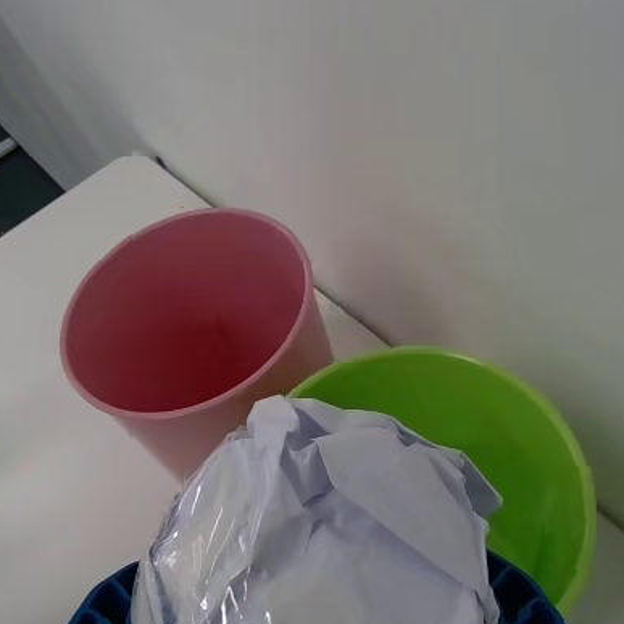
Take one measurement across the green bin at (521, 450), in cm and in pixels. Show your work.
Physical span ≈ 14.3 cm
Edges: (366, 355), (594, 539)
Span in pixels = √((594 − 366)² + (539 − 355)²) = 293 px
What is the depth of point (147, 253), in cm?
45.5
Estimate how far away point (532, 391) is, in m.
0.310
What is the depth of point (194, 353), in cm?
53.5
